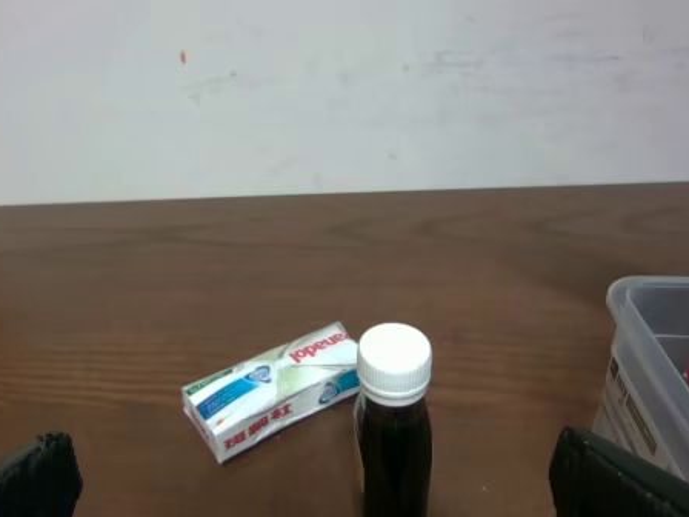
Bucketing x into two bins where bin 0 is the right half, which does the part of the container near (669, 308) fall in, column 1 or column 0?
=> column 0
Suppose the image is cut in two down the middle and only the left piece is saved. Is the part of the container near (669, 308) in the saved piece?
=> no
